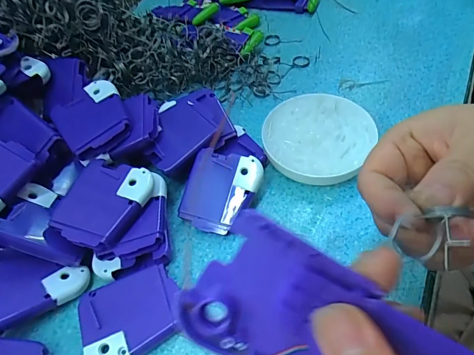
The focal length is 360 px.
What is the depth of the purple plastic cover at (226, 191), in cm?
26.8
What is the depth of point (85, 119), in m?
0.261
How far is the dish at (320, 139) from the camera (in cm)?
29.6
